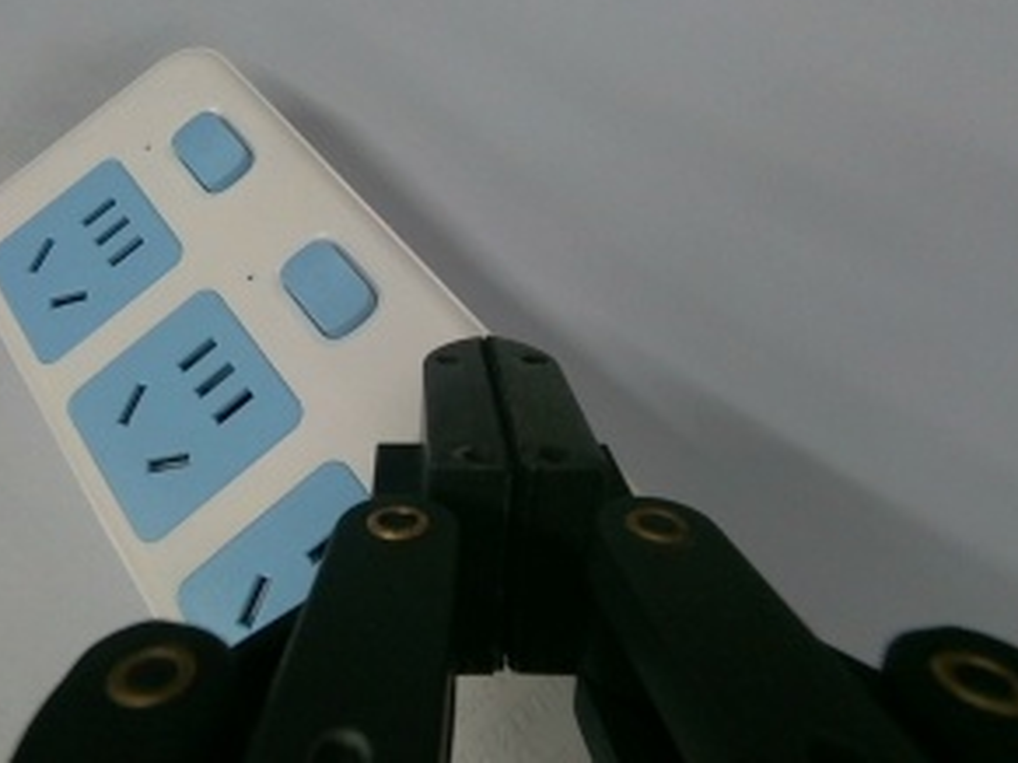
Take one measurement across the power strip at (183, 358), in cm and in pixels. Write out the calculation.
Physical size ≈ 6.8 cm
Endpoints: (74, 464), (352, 198)
Apparent size = √((352 − 74)² + (464 − 198)²) = 385 px
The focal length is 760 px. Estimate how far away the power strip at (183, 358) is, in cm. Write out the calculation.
Depth = focal length × physical size ÷ apparent size = 760 × 6.8 ÷ 385 = 13.4 cm
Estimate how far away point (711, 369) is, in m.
0.141
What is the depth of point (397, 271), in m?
0.130
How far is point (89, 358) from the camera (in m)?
0.139
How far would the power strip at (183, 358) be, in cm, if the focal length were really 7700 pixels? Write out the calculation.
Depth = focal length × physical size ÷ apparent size = 7700 × 6.8 ÷ 385 = 136.0 cm
